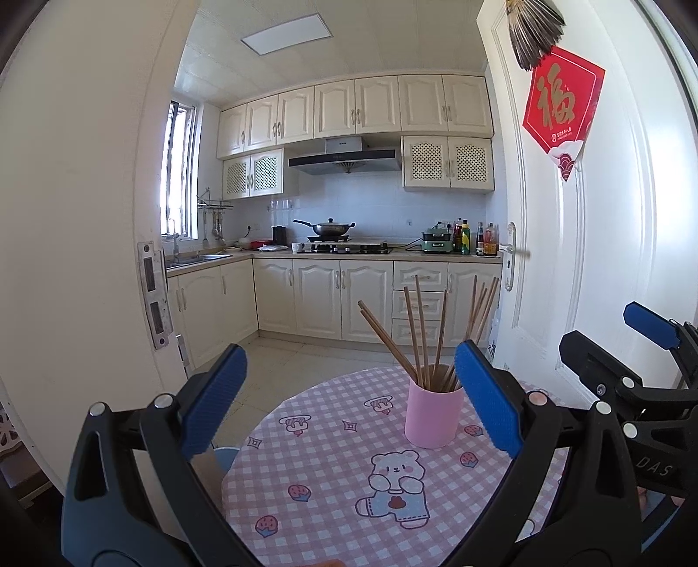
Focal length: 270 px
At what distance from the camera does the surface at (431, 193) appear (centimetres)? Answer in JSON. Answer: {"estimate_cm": 227}
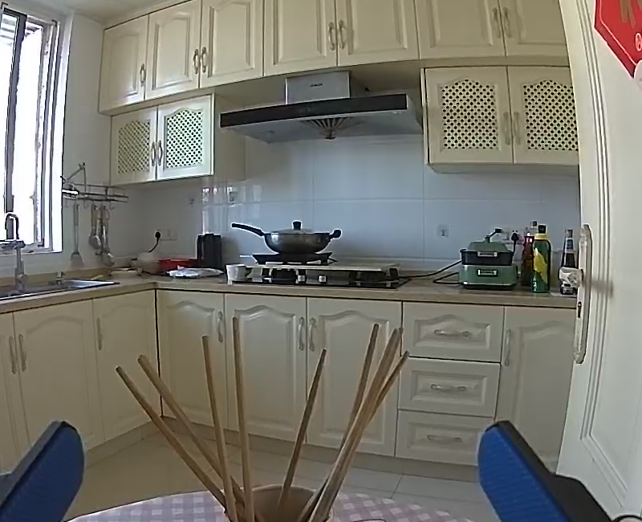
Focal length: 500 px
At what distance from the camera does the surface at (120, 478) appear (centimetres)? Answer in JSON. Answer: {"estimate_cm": 180}
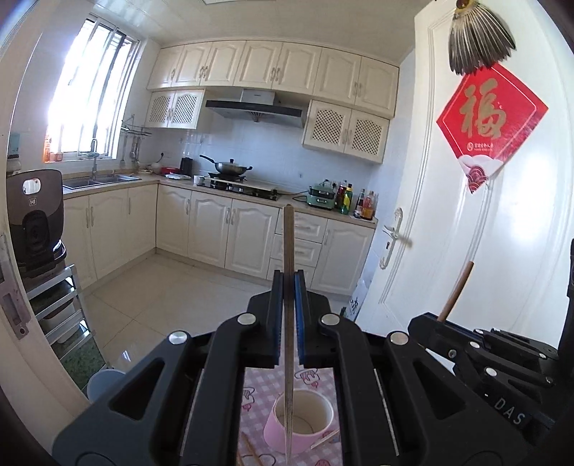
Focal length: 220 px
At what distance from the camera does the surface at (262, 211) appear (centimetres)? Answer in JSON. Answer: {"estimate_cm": 181}
